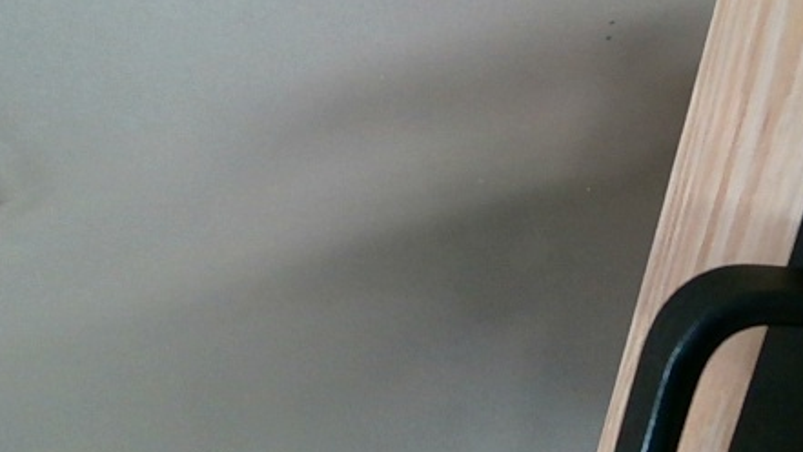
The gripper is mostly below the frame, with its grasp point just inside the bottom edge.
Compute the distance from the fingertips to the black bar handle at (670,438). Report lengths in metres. 0.059
